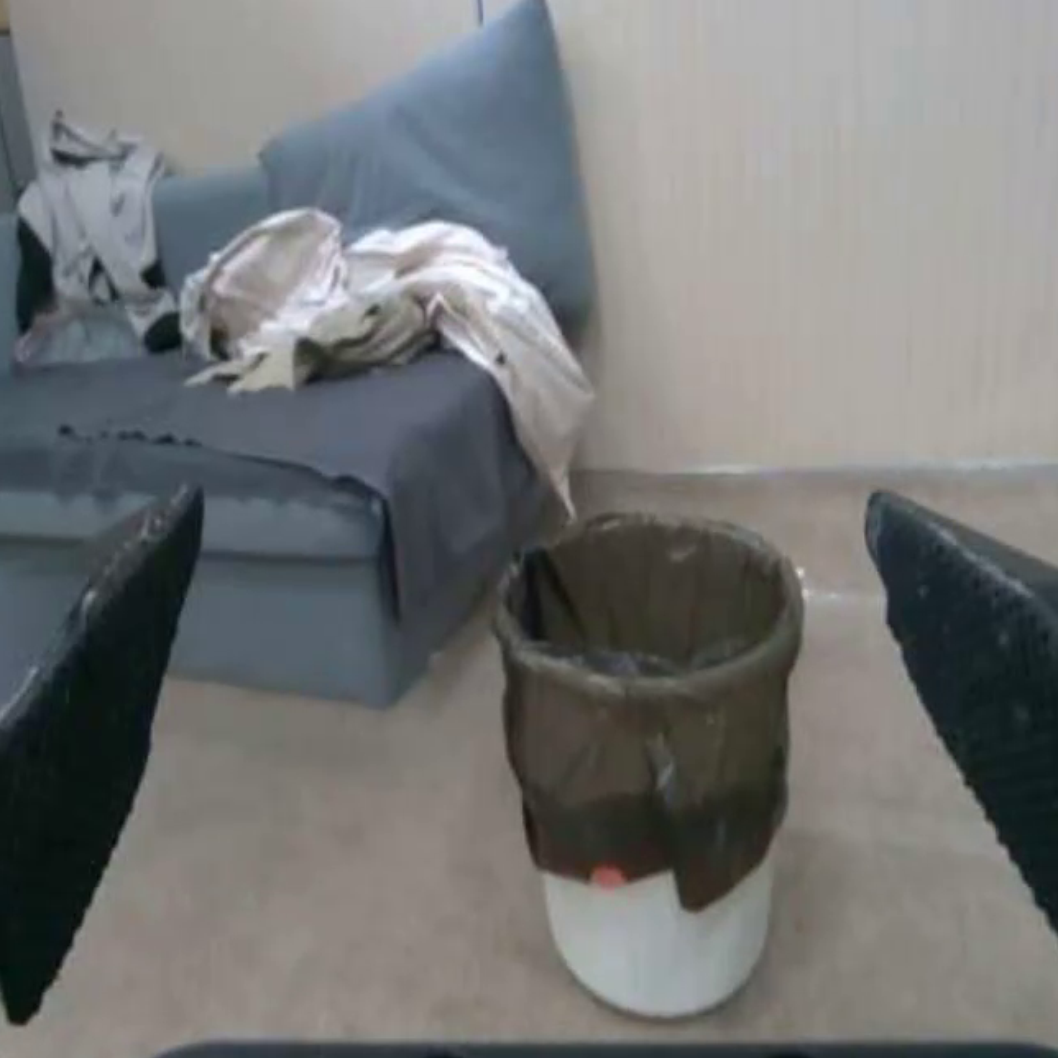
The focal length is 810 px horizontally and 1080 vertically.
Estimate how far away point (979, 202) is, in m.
1.303
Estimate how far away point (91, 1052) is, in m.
0.686
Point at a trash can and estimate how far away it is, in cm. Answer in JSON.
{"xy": [649, 631], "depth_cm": 76.3}
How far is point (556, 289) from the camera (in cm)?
147.2
